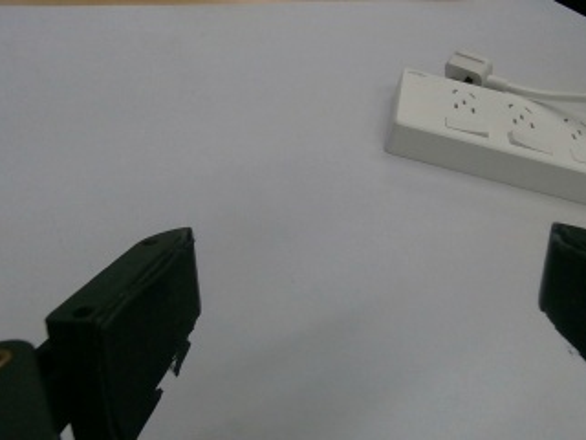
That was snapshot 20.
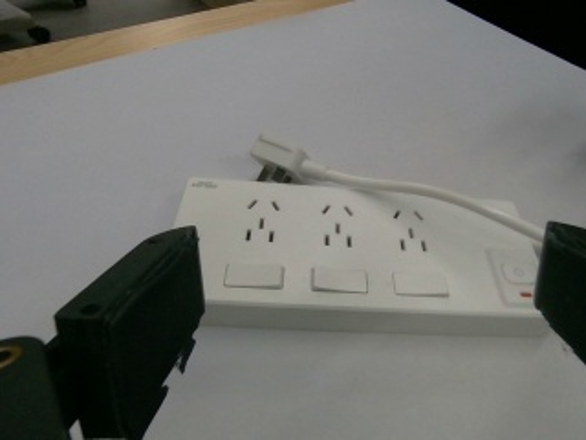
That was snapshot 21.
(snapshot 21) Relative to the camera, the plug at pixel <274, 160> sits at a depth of 10.1 in.
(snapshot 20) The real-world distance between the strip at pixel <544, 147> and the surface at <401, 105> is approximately 3.9 in.
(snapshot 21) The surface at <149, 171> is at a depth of 11.4 in.
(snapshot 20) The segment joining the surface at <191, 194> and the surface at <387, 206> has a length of 4.4 in.
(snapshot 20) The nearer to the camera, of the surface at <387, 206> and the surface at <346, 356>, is the surface at <346, 356>.
